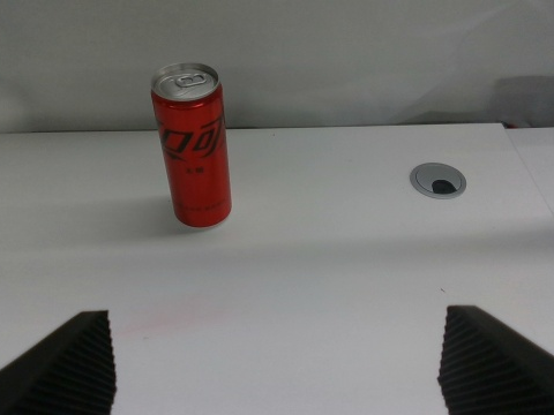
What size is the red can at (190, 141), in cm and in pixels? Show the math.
True size: about 15.0 cm
Edge pixels: (184, 64), (197, 226)
Apparent size = sqrt((197 - 184)^2 + (226 - 64)^2) = 163 px
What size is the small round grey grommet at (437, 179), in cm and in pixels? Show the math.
True size: about 5.7 cm
Edge pixels: (410, 176), (466, 184)
Apparent size = sqrt((466 - 410)^2 + (184 - 176)^2) = 57 px
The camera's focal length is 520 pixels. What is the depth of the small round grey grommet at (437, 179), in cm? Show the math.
Depth = focal length * true size / apparent size = 520 * 5.7 / 57 = 52.0 cm
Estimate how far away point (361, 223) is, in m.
0.505
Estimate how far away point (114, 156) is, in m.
0.591
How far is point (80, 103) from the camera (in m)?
0.616
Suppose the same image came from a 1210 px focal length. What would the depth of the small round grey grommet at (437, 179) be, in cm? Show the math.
Depth = focal length * true size / apparent size = 1210 * 5.7 / 57 = 121.0 cm
